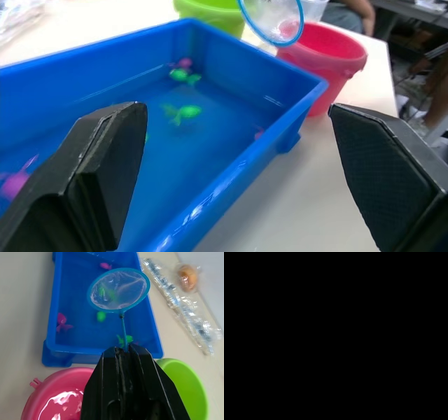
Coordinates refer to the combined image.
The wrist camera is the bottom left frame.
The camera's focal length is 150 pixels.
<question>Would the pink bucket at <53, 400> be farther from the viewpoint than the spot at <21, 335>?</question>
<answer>no</answer>
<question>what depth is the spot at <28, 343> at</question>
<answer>25 cm</answer>
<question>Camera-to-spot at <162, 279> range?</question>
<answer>53 cm</answer>
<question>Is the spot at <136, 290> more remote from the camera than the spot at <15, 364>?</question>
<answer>no</answer>
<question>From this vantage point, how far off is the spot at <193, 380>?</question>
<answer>27 cm</answer>
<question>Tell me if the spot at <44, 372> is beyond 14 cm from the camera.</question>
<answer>yes</answer>
